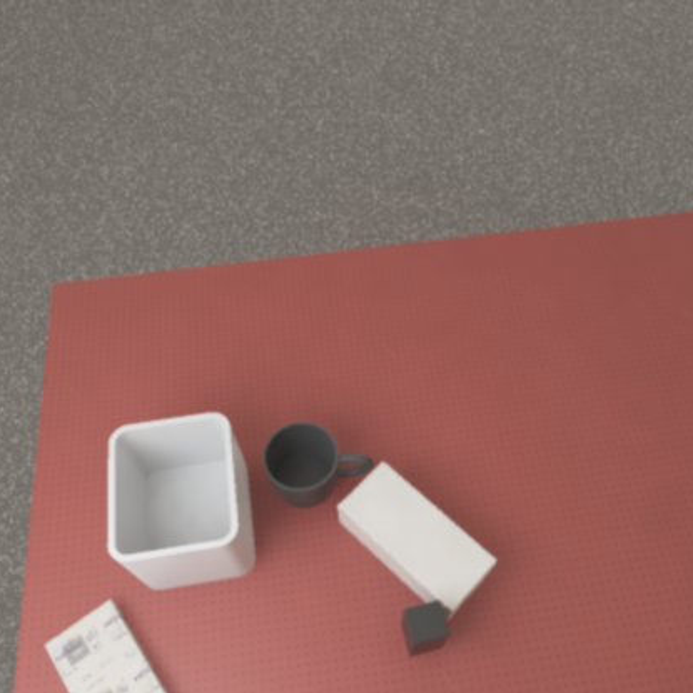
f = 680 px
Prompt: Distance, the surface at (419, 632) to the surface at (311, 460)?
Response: 9.5 inches

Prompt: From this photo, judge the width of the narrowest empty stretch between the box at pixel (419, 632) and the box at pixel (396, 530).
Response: 0.2 inches

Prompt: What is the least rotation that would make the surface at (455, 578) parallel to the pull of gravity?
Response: 90 degrees

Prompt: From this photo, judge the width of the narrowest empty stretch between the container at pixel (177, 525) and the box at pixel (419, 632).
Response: 6.5 inches

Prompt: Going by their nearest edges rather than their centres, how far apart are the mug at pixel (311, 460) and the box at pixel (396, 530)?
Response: 0.3 inches

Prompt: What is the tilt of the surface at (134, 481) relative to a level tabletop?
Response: 90 degrees

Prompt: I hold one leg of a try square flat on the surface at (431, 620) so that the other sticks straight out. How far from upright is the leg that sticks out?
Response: 0 degrees

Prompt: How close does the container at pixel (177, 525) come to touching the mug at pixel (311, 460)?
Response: 1.0 inches

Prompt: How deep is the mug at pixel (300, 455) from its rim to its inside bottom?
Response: 2.5 inches

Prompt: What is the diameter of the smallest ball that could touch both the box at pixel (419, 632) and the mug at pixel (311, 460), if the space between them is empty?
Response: 5.8 inches

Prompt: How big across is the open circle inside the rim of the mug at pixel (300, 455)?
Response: 2.9 inches

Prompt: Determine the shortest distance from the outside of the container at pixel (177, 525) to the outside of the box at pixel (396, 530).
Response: 3.7 inches

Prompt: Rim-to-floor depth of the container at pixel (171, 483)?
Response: 4.1 inches

